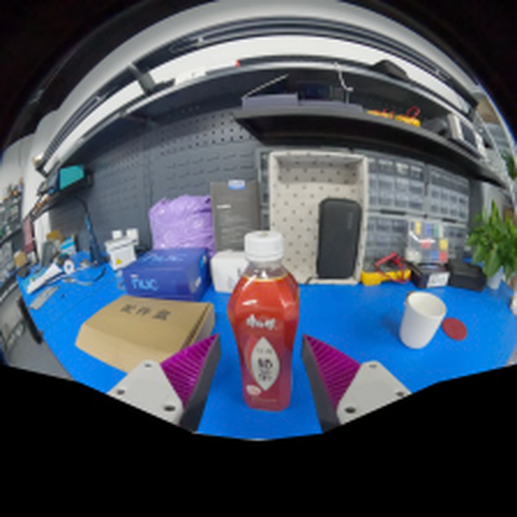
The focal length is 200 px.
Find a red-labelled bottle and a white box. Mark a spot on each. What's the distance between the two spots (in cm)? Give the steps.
Red-labelled bottle: pixel (264, 303), depth ≈ 14.7 cm
White box: pixel (227, 268), depth ≈ 49.9 cm
Gap in the image plane ≈ 8.5 cm
Depth gap = 49.9 - 14.7 = 35.2 cm
Distance = √(gap in the image plane² + depth gap²) = √(8.5² + 35.2²) = 36.2 cm
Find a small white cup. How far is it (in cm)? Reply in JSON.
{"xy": [423, 326], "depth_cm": 22.9}
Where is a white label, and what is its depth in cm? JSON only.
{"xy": [264, 358], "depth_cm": 16.5}
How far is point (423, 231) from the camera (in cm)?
47.0
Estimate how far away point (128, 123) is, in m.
0.617
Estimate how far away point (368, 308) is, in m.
0.407
